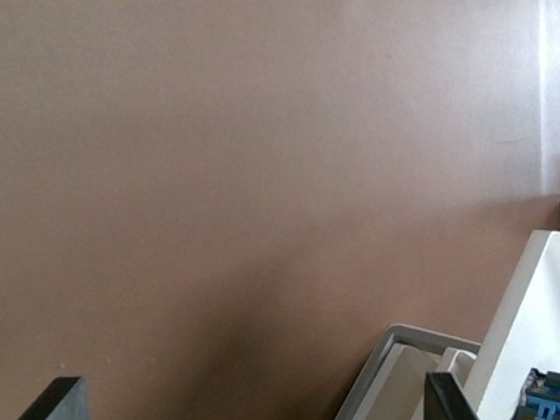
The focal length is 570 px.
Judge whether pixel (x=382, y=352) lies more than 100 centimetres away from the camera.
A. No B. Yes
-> A
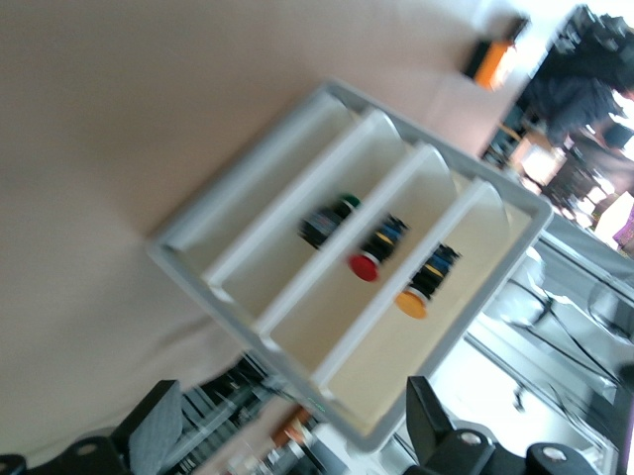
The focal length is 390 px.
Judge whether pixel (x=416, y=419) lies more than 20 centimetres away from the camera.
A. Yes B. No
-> B
